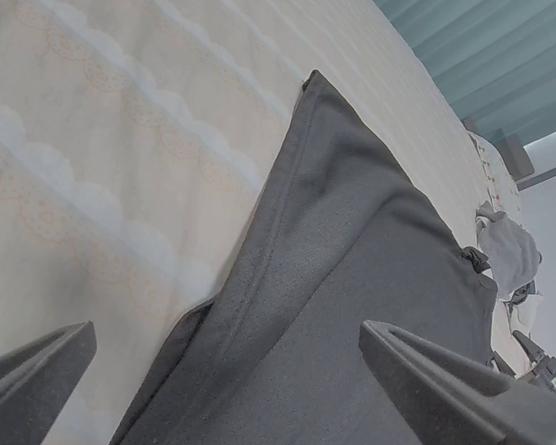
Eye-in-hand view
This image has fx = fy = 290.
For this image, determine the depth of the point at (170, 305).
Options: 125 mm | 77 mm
125 mm
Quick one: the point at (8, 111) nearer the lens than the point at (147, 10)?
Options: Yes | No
Yes
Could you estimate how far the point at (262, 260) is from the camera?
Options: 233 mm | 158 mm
158 mm
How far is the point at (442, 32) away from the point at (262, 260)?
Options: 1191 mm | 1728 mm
1728 mm
